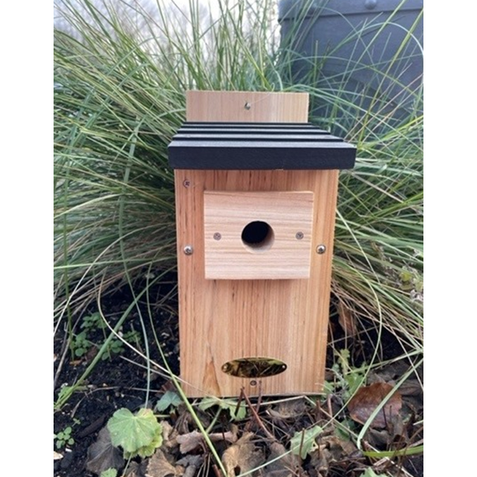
Q: Ranking the dead leaf at x=200, y=442 and the small plant at x=90, y=333 by distance from the camera, which comes out farther? Tell me briefly.
A: The small plant is farther.
